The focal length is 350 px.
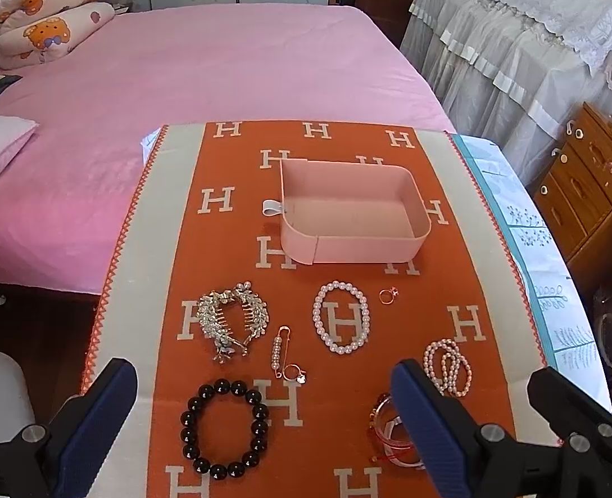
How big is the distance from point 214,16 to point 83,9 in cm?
84.0

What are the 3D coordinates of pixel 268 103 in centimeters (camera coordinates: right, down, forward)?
(-10.2, -42.8, 95.7)

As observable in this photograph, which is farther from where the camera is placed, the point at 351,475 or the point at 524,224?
the point at 524,224

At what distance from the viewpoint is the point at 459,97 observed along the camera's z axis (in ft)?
5.65

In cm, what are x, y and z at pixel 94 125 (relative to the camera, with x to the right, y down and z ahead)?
(-62.1, -38.2, 85.1)

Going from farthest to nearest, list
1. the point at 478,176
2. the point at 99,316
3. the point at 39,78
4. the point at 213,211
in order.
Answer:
the point at 39,78 → the point at 478,176 → the point at 213,211 → the point at 99,316

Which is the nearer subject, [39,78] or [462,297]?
[462,297]

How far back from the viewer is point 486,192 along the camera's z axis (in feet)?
1.92

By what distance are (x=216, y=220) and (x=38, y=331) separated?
1063 mm

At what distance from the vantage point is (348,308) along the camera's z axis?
0.41 metres

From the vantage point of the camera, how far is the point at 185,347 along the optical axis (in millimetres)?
354

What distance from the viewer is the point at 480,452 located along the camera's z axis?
71mm

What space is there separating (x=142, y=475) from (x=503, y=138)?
1.81m

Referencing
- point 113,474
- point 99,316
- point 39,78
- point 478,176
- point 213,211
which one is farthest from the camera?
point 39,78

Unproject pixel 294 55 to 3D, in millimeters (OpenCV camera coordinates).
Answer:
(-28, -766, 1224)

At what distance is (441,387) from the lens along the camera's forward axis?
0.35 meters

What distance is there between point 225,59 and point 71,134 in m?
0.64

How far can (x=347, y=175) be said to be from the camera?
504 millimetres

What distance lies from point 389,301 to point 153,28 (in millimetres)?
1865

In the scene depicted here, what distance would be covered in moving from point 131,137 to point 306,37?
99.8 cm

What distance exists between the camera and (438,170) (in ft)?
1.96

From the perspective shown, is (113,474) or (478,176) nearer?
(113,474)

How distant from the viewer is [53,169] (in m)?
0.72
